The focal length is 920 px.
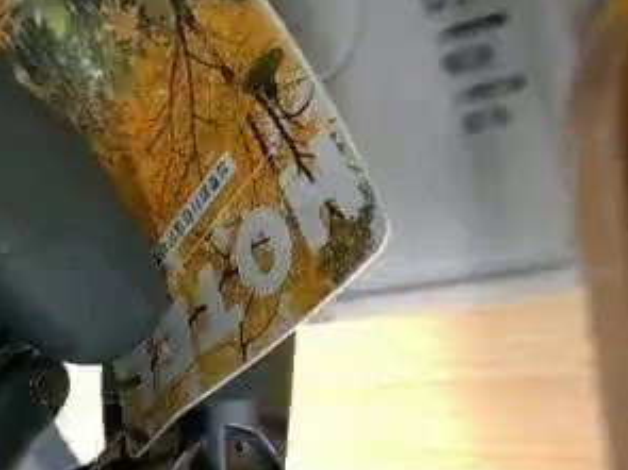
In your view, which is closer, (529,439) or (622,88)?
(622,88)

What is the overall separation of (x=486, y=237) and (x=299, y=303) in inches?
1.33

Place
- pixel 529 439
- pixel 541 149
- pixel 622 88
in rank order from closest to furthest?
1. pixel 622 88
2. pixel 541 149
3. pixel 529 439

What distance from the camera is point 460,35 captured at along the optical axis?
0.118 m

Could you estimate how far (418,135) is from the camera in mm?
126

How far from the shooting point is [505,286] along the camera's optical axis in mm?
134

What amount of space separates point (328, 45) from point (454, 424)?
0.095 m

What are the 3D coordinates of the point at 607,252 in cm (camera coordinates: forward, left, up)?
(7.6, -2.3, -0.2)

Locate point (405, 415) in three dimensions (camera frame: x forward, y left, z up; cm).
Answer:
(19.3, -1.9, -3.8)

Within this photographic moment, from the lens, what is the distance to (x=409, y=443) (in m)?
0.197

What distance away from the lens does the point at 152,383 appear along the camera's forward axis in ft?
0.400

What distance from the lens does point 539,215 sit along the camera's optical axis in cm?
12.7

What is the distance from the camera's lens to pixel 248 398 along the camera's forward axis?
12.4 cm

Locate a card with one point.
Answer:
(220,126)

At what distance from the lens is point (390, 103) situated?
0.411 ft

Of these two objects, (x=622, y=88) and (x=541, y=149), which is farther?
(x=541, y=149)

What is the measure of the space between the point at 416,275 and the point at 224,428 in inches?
1.44
